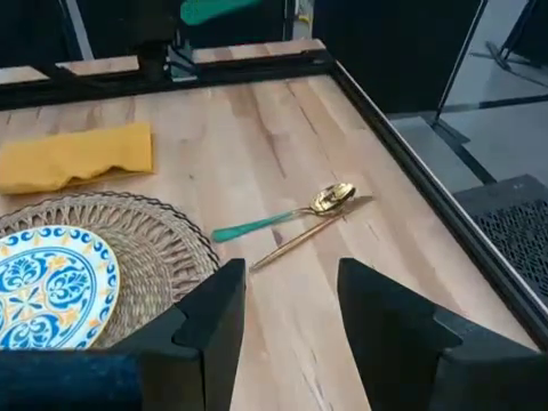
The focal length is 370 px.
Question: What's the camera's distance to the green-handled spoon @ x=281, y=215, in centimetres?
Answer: 50 centimetres

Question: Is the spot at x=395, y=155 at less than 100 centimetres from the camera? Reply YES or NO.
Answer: YES

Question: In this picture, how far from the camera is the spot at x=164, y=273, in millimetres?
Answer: 426 millimetres

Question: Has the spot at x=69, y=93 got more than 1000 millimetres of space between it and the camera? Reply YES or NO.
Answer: NO

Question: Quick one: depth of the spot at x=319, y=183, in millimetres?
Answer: 552 millimetres

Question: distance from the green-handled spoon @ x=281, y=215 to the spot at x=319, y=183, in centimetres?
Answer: 9 centimetres

